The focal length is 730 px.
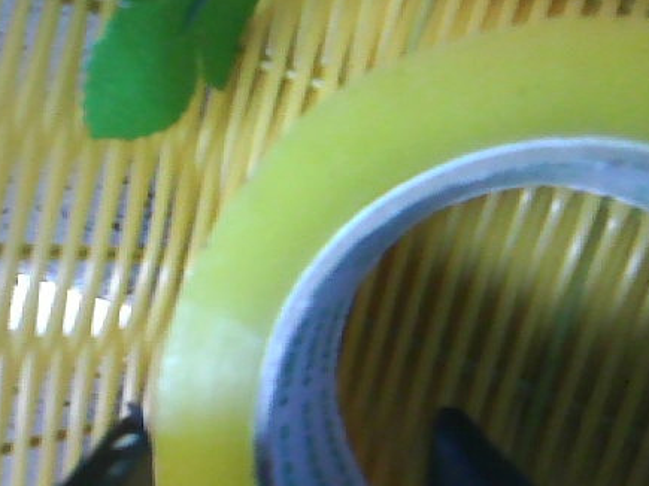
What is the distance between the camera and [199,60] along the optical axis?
14.4 centimetres

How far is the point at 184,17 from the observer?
13.6 cm

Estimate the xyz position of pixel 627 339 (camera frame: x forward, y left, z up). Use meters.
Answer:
(0.142, -0.057, -0.018)

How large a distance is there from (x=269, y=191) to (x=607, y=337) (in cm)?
7.8

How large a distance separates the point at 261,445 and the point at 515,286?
0.07 metres

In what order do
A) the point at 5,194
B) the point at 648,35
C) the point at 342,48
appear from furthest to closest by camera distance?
1. the point at 342,48
2. the point at 5,194
3. the point at 648,35

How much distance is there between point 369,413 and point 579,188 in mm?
60

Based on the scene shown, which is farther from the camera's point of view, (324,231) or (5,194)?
(5,194)

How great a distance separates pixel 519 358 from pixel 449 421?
0.133 ft

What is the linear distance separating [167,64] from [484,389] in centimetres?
8.8

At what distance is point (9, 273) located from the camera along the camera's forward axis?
0.14 meters

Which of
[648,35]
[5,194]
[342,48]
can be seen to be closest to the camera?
[648,35]

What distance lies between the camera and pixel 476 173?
0.319ft

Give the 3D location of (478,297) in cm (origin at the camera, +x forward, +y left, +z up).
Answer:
(14.8, -3.1, -1.1)

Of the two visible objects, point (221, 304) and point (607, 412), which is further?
point (607, 412)

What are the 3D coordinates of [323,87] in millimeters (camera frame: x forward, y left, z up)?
(152, 0, 32)

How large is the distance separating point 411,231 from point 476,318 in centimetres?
2.2

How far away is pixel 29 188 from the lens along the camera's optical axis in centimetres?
13.4

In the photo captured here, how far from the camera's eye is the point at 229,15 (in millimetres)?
146

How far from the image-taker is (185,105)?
0.484 feet

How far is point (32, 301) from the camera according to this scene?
0.459 feet

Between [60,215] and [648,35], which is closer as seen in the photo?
[648,35]

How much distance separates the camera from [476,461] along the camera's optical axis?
0.10 m
